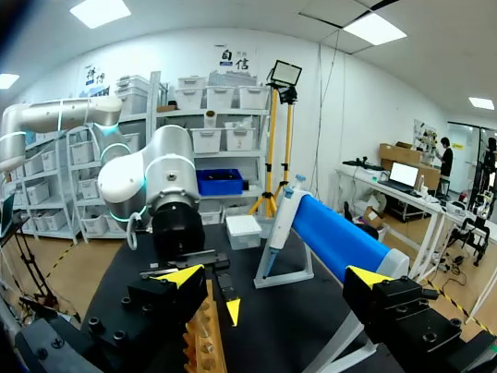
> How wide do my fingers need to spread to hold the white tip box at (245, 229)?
Around 0.110 metres, I'd say.
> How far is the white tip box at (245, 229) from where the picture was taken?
Roughly 0.640 metres from the viewpoint.
